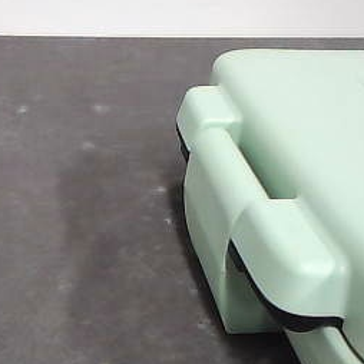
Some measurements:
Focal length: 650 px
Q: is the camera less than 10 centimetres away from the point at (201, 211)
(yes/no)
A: no
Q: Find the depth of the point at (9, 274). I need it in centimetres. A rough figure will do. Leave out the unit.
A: 33
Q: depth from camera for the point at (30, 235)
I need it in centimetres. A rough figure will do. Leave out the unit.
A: 36
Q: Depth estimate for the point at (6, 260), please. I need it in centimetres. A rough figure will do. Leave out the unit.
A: 34
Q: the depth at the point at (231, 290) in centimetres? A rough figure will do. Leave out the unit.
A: 29
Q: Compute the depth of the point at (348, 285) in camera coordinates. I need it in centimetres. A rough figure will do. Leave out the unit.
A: 23
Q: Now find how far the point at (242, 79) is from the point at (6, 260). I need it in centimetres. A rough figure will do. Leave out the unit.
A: 16
